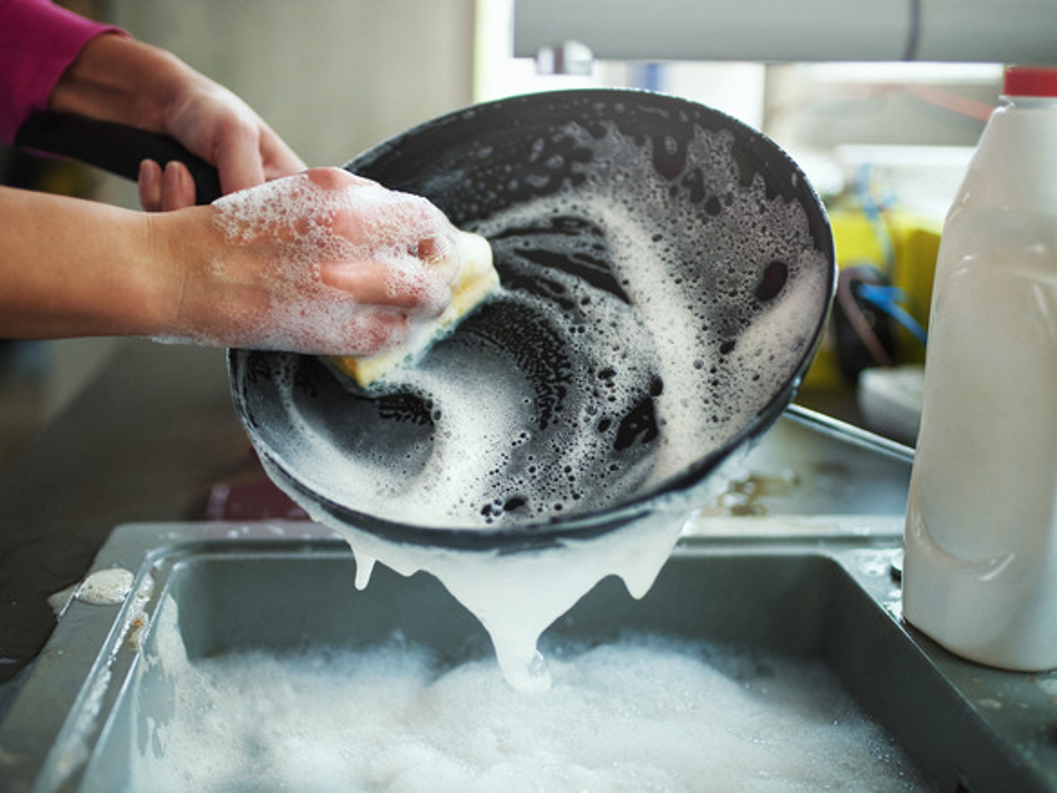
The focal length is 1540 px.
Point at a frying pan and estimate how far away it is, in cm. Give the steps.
Location: (571, 328)
Edge pixels: (259, 451), (824, 212)
Apparent span = √((824 - 259)² + (451 - 212)²) = 613 px
Actual span ≈ 28.3 cm
Distance = focal length × actual span / apparent span = 1540 × 28.3 / 613 = 71.1 cm
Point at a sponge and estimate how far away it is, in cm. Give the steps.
Location: (437, 328)
Edge pixels: (355, 382), (493, 257)
Apparent span = √((493 - 355)² + (382 - 257)²) = 186 px
Actual span ≈ 8.7 cm
Distance = focal length × actual span / apparent span = 1540 × 8.7 / 186 = 72.0 cm
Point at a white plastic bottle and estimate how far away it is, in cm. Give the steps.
Location: (1010, 388)
Edge pixels: (983, 659), (1043, 73)
Apparent span = √((1043 - 983)² + (659 - 73)²) = 589 px
Actual span ≈ 24.7 cm
Distance = focal length × actual span / apparent span = 1540 × 24.7 / 589 = 64.6 cm
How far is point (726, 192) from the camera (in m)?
0.696
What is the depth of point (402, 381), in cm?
72.5
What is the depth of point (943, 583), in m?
0.678
